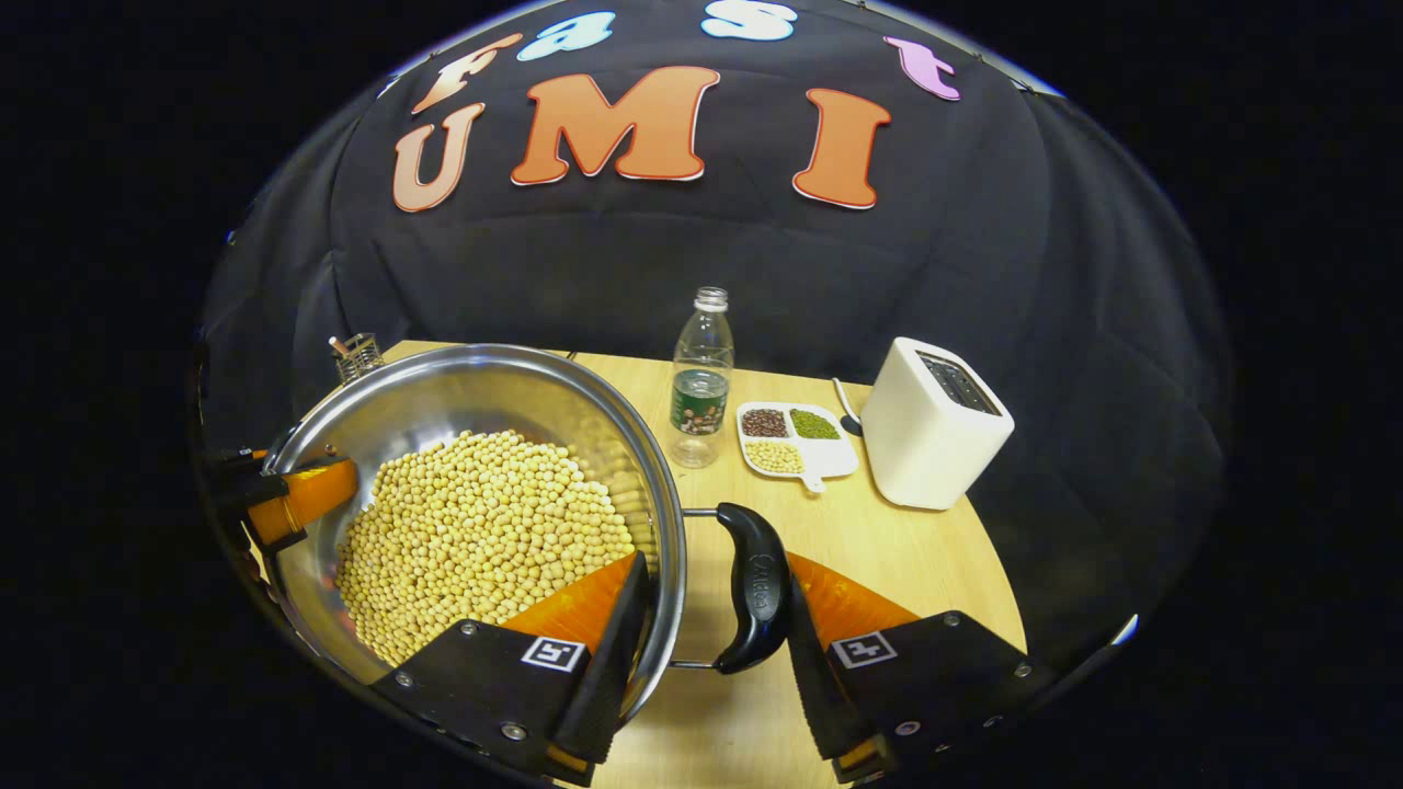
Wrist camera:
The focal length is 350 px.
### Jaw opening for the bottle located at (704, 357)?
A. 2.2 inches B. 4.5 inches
A

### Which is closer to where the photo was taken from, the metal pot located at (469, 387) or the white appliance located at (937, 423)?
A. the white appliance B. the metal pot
B

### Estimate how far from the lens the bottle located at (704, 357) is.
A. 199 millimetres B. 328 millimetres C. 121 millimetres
B

